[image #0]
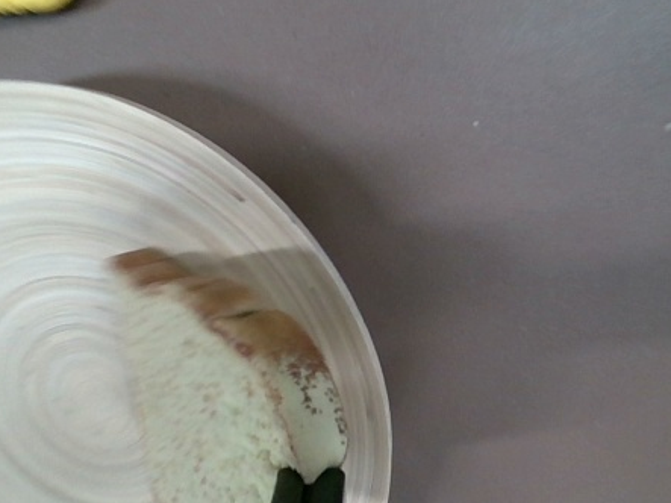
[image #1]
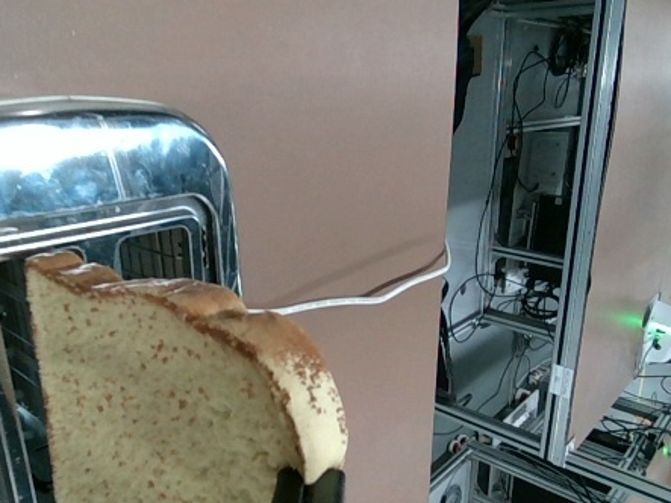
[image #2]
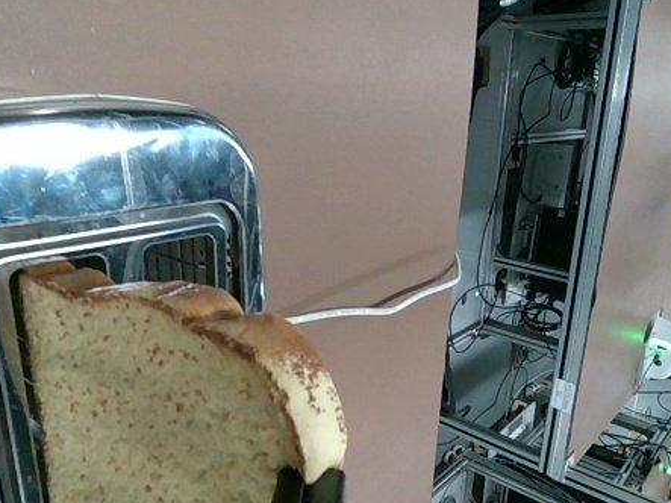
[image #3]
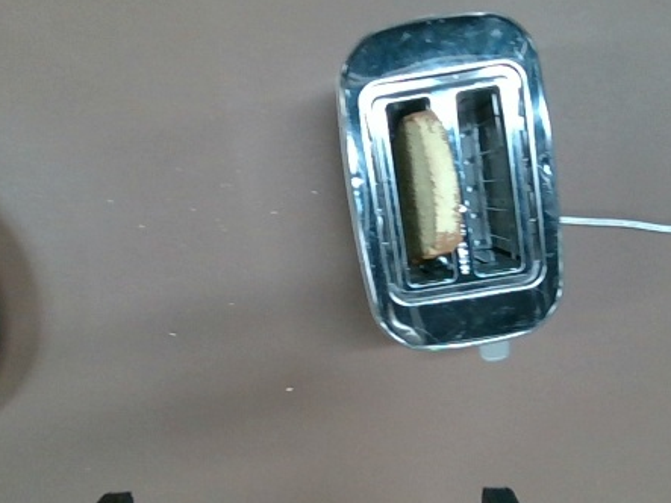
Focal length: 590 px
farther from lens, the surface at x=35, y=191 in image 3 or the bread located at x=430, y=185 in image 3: the surface at x=35, y=191 in image 3
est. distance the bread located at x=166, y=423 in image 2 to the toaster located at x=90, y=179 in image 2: 92 mm
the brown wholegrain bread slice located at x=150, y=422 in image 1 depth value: 191 mm
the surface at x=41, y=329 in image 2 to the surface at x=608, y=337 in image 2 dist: 1515 mm
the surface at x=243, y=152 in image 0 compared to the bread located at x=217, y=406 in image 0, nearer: the bread located at x=217, y=406 in image 0
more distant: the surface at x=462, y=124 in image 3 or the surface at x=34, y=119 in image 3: the surface at x=34, y=119 in image 3
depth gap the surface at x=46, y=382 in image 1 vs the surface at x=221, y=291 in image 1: 31 mm
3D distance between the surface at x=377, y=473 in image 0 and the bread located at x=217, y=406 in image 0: 104 mm
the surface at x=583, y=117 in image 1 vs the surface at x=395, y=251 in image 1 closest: the surface at x=395, y=251 in image 1
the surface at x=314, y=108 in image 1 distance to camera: 576 mm
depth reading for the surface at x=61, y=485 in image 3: 667 mm
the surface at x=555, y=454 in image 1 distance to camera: 1465 mm
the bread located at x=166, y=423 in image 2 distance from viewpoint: 184 mm
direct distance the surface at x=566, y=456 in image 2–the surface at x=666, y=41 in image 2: 1010 mm
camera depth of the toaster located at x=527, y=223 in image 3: 447 mm
